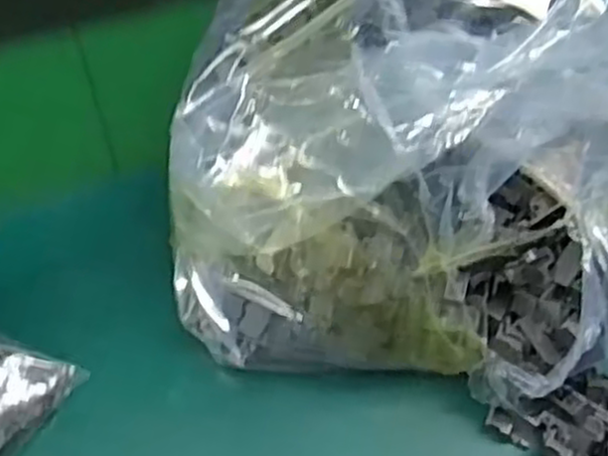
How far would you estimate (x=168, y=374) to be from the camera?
353mm

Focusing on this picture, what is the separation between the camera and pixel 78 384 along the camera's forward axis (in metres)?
0.346

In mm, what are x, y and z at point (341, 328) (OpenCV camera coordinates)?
(16, 41, 315)

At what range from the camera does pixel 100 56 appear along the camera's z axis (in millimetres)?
485

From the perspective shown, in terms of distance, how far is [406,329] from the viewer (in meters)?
0.306

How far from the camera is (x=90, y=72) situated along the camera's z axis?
47.5 cm

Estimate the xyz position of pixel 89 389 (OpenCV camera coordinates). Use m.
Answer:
(-0.092, 0.071, 0.346)

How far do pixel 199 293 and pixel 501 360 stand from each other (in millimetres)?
128

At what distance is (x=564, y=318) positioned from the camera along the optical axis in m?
0.301

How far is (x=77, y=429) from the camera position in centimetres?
33.8

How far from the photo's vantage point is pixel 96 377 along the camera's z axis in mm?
350

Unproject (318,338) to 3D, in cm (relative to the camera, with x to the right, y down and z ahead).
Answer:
(0.6, 4.5, 31.7)

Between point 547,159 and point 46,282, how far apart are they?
0.238 metres

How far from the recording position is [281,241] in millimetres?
302
